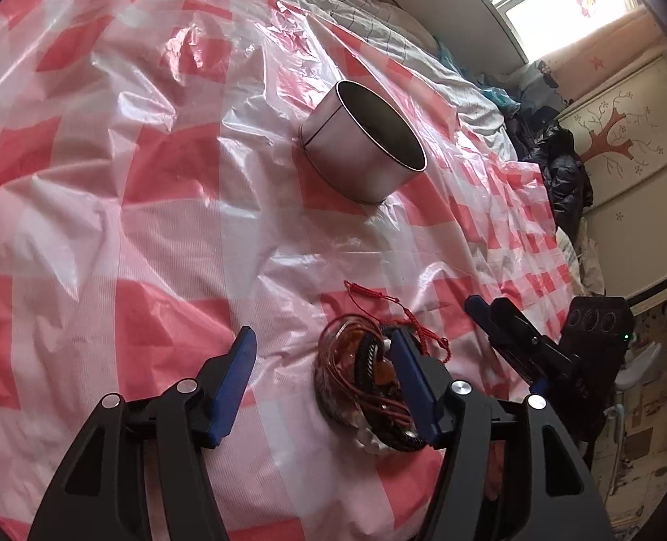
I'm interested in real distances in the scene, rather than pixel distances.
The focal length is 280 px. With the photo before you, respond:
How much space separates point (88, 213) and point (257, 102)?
138mm

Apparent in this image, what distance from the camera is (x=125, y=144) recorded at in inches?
4.23

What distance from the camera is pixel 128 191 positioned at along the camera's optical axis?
0.109 metres

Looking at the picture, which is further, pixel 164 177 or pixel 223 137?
pixel 223 137

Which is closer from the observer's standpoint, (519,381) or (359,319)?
(359,319)

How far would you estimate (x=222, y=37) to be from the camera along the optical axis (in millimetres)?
159

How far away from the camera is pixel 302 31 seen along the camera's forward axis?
10.28 inches

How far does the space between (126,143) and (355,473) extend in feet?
0.693

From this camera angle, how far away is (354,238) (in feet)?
0.610

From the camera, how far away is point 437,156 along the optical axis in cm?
34.2

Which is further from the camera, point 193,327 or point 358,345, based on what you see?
point 358,345

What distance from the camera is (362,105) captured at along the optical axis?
21.2 cm

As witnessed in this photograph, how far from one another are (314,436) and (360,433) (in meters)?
0.026

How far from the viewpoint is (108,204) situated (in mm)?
99

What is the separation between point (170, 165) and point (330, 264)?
0.366 ft

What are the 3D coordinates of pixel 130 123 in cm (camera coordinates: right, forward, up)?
(-11.5, 10.8, 8.3)

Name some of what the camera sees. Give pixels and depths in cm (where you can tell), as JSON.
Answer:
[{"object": "round open metal tin", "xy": [364, 142], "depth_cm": 16.6}, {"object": "painted cabinet", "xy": [629, 142]}, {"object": "red-and-white checked plastic sheet", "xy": [144, 195], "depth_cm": 11.5}]

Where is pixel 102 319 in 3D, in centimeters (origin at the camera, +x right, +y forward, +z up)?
(-8.2, 7.2, -1.9)
